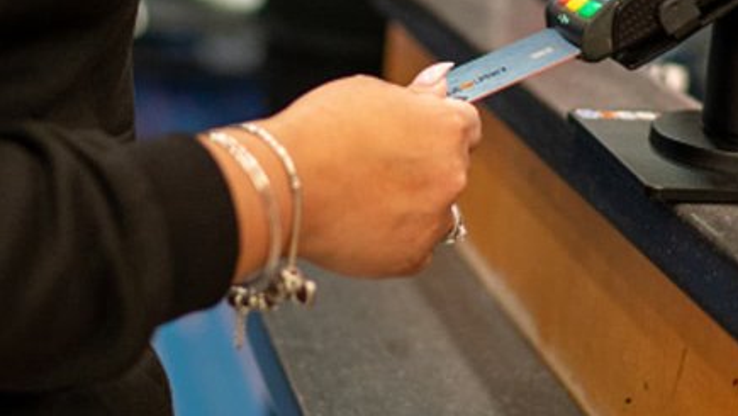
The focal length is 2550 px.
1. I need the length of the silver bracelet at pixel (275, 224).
Approx. 3.5 inches
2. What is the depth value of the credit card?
Approx. 48.6 inches
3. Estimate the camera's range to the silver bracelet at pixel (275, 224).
Approx. 42.8 inches
